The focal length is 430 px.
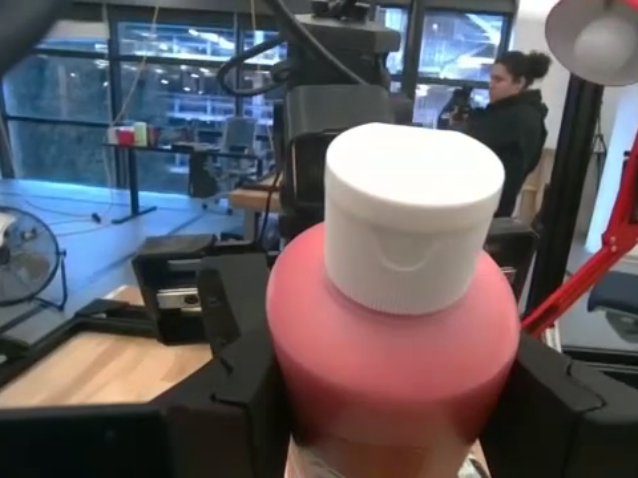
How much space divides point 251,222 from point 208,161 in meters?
2.406

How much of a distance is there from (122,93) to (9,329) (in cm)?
288.1

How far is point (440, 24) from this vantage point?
3.970m

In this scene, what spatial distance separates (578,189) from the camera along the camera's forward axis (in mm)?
569

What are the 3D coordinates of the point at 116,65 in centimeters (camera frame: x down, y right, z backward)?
(-171.8, -200.0, -441.0)

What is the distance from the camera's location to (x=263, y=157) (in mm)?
4111

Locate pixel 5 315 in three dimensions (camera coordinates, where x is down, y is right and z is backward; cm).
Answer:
(43.2, -175.8, -253.5)

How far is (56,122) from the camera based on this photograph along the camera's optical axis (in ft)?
15.091

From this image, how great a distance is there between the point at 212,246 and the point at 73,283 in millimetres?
3082

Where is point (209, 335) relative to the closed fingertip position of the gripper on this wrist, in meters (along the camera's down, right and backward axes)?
(0.022, -0.066, -0.083)

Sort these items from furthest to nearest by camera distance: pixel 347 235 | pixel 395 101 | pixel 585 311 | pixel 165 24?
pixel 165 24 → pixel 585 311 → pixel 395 101 → pixel 347 235

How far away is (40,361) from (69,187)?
466.9 centimetres

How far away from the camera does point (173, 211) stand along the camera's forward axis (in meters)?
4.481

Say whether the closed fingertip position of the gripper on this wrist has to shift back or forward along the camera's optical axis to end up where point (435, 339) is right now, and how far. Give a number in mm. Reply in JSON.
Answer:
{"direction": "back", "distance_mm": 42}

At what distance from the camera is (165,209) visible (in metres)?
4.496

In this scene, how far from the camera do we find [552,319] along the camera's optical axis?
554 millimetres

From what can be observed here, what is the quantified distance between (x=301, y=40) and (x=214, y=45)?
14.865 ft

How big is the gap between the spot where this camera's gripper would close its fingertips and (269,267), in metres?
0.097

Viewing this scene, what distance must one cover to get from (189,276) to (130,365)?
509 mm

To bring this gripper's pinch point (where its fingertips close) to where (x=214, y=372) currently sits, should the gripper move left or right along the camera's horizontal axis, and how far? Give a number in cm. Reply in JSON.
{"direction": "left", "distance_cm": 3.5}

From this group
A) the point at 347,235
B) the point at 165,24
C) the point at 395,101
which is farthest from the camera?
the point at 165,24

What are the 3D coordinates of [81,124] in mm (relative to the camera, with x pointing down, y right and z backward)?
(-1173, -2414, -4567)

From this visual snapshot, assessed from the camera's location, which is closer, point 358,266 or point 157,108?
point 358,266

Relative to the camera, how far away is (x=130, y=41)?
4.342 metres

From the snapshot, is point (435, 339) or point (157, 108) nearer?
point (435, 339)

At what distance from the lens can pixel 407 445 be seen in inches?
2.77

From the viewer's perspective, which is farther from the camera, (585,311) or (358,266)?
(585,311)
